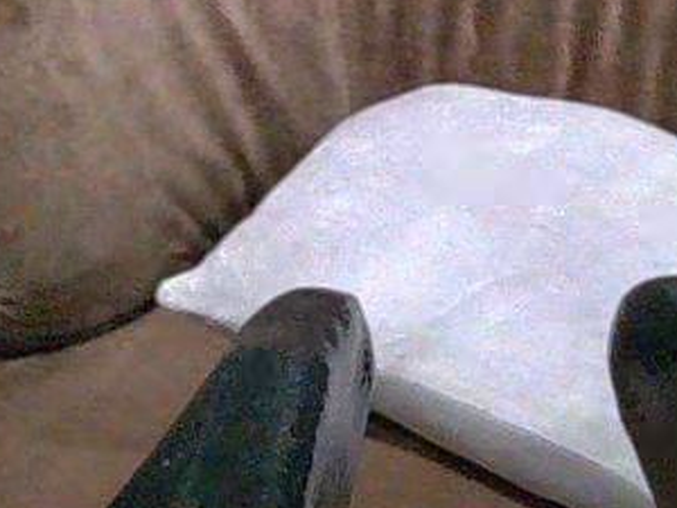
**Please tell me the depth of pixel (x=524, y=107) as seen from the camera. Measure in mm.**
497 mm.

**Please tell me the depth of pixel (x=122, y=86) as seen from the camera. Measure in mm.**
541 mm.

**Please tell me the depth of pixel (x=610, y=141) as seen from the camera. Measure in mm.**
464 mm.

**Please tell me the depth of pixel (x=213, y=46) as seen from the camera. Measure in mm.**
576 mm.

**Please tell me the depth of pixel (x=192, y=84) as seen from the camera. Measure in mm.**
574 mm.

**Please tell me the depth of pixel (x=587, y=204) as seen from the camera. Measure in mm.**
434 mm.

